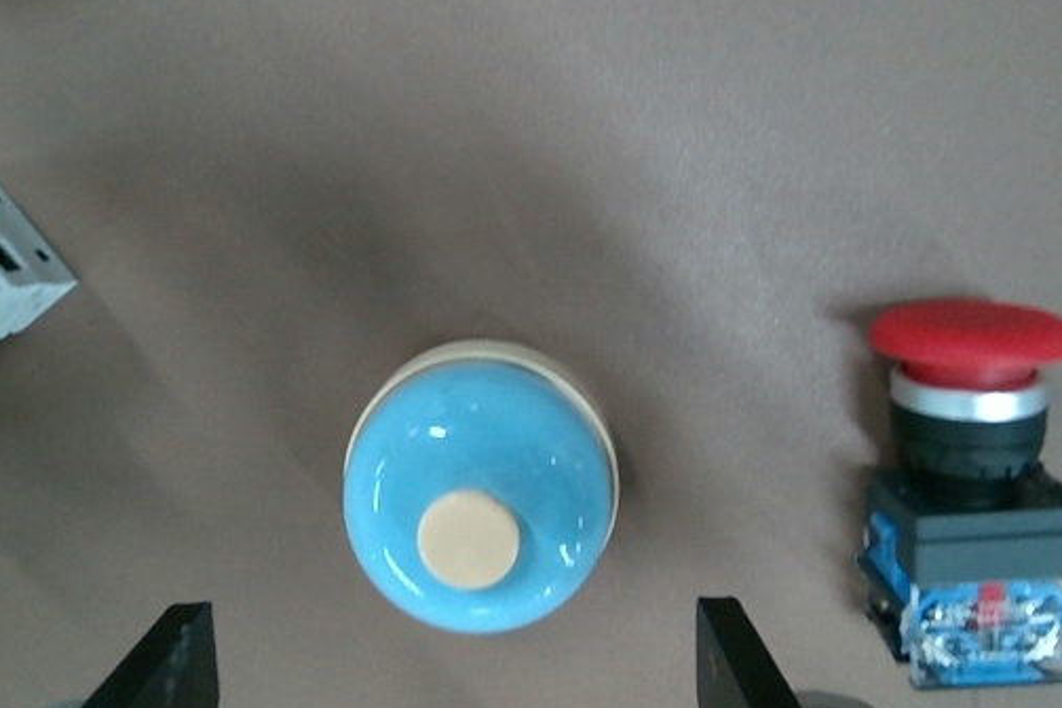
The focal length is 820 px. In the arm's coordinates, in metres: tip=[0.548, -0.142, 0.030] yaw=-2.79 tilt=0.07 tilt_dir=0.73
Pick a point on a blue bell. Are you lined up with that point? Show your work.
Blue bell: at (482, 482)
Where the gripper would land: (456, 610)
Error right in the picture ≈ 0.006 m
Error up in the picture ≈ 0.028 m
Picture right, in the arm's axes = (cos(yaw), sin(yaw)) = (cos(-2.79), sin(-2.79)) = (-0.939, -0.344)
Picture up, in the arm's axes = (-sin(yaw), cos(yaw)) = (0.344, -0.939)
Move = error right × picture right + error up × picture up = 0.006 × (-0.939, -0.344) + 0.028 × (0.344, -0.939) = (0.004, -0.028) m
Goal = tip + move = (0.548, -0.142) + (0.004, -0.028) = (0.552, -0.170) m
Length of the move = √(0.004² + (-0.028)²) = 0.028 m
Lined up (within 0.02 m)? 0.028 ≥ 0.02, so no
